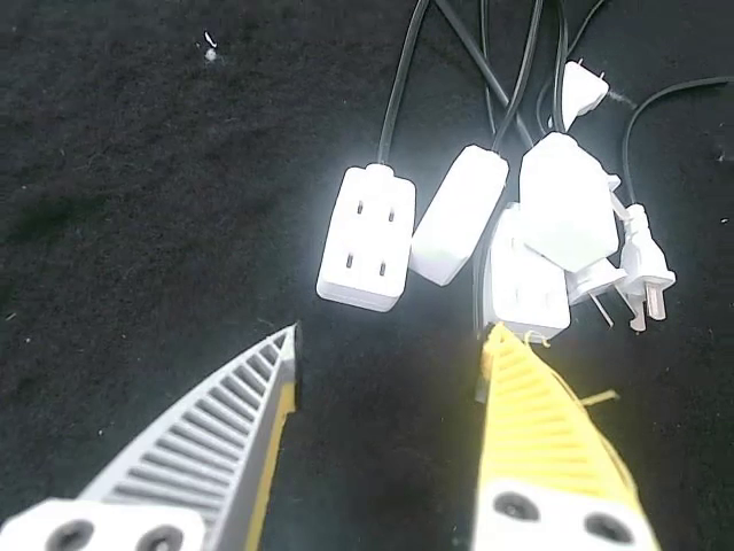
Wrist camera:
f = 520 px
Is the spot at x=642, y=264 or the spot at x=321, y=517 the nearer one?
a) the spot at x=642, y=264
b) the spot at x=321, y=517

b

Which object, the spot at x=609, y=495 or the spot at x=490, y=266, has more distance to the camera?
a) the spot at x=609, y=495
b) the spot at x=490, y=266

b

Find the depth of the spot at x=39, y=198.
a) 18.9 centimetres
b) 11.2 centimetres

a

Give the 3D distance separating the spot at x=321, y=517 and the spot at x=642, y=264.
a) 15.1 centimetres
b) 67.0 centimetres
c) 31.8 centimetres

a

